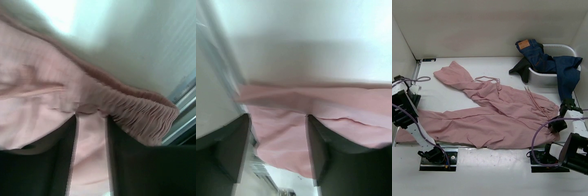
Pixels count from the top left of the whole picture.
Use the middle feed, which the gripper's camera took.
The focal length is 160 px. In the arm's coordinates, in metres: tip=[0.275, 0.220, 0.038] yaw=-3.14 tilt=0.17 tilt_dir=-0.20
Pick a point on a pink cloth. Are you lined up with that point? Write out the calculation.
Pink cloth: at (339, 110)
Going straight down, the gripper lands at: (280, 105)
Error right in the image ≈ 0.055 m
Error up in the image ≈ 0.007 m, ignoring height (the point only appears below the landing spot because of the viewpoint)
Image right, in the arm's axes = (cos(yaw), sin(yaw)) = (cos(-3.14), sin(-3.14)) = (-1.000, -0.002)
Image up, in the arm's axes = (-sin(yaw), cos(yaw)) = (0.002, -1.000)
Move = error right * image right + error up * image up = 0.055 * (-1.000, -0.002) + 0.007 * (0.002, -1.000) = (-0.055, -0.007) m
Target = tip + move = (0.275, 0.220) + (-0.055, -0.007) = (0.220, 0.213) m
Distance to move = sqrt((-0.055)^2 + (-0.007)^2) = 0.055 m
Lined up (within 0.02 m)? 0.055 >= 0.02, so no
